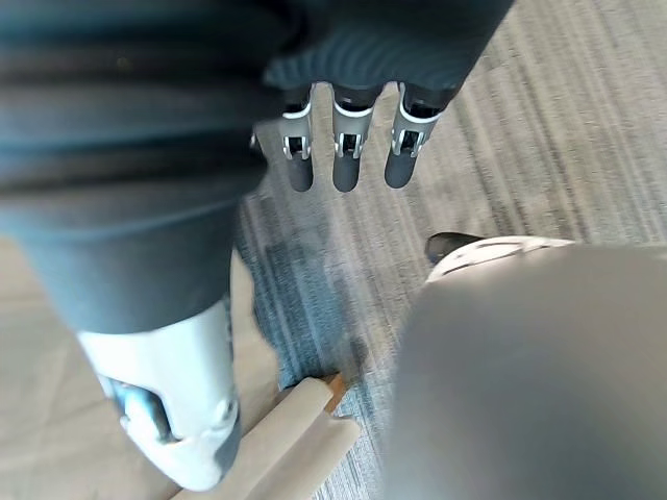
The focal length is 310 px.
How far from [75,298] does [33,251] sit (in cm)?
1.2

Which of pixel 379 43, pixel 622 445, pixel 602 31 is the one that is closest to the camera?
pixel 379 43

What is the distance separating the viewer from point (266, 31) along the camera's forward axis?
49 millimetres

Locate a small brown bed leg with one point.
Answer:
[334, 391]

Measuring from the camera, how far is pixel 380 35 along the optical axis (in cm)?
5.9

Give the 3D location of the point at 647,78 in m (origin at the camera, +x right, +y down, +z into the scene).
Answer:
(0.538, -0.307, 0.506)

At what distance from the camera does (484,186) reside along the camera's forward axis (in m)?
0.55

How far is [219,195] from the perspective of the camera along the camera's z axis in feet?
0.20

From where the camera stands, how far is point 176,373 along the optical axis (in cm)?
8.3

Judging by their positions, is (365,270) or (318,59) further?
(365,270)

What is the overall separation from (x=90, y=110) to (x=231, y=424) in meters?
0.10

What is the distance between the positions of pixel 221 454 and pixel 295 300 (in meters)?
0.52

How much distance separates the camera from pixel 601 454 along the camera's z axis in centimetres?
10.1

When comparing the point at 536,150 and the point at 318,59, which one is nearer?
the point at 318,59

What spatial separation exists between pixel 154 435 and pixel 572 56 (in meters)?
0.76

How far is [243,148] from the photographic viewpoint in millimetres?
61

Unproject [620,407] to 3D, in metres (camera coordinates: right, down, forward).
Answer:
(0.103, 0.051, 0.108)

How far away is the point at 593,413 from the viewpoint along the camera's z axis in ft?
0.36
